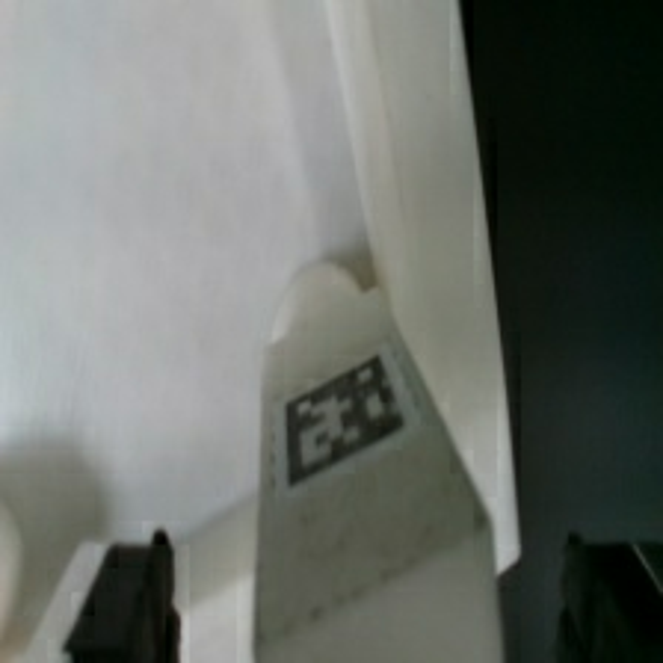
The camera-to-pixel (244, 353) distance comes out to 14 centimetres.
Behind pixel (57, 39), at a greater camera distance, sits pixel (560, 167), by 3 centimetres.
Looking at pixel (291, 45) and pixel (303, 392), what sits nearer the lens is pixel (303, 392).
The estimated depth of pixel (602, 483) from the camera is 17 centimetres.
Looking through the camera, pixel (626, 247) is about 16 centimetres away.
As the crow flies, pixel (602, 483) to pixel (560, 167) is 7 centimetres.
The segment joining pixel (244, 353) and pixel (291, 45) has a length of 5 centimetres.
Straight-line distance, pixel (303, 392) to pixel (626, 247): 13 centimetres.
